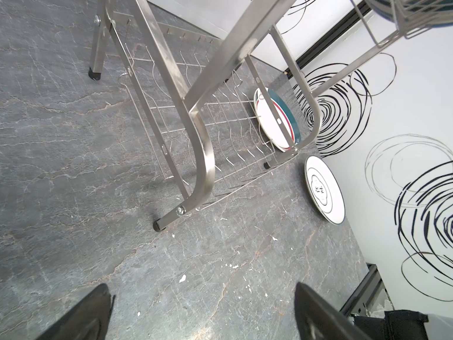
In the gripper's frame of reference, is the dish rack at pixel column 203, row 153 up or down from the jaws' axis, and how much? It's 1.3 in up.
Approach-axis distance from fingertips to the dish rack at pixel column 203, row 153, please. About 3.6 in along the axis.
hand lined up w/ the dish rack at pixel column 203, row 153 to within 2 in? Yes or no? Yes
